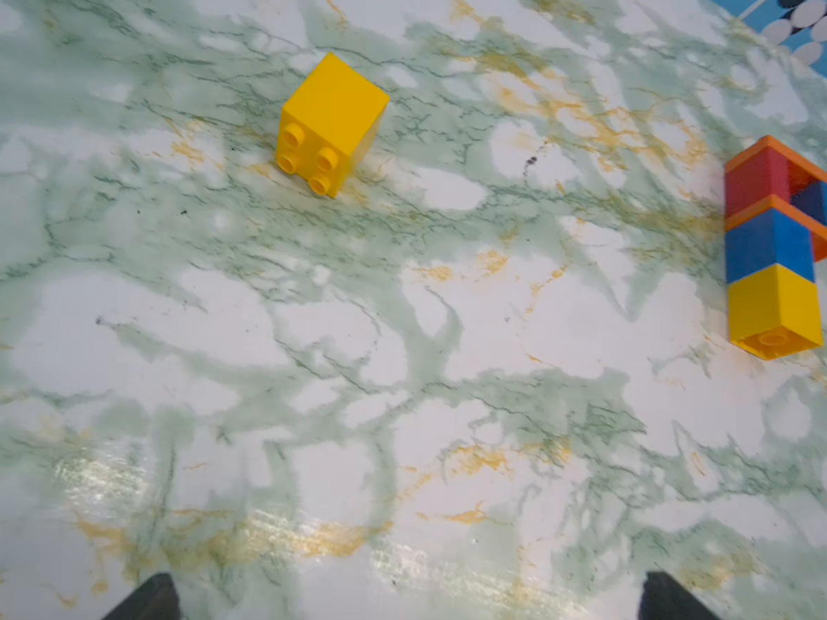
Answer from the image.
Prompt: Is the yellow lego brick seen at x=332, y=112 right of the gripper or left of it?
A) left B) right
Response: A) left

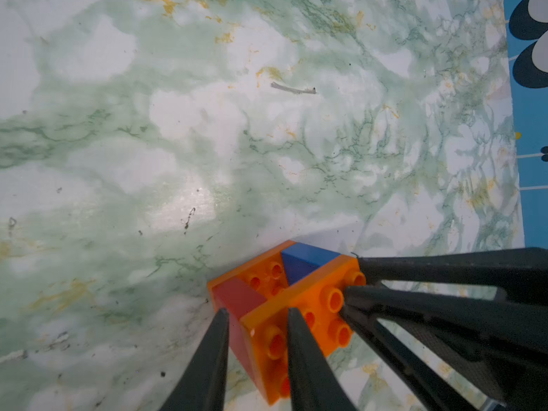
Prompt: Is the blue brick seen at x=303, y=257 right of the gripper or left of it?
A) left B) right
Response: B) right

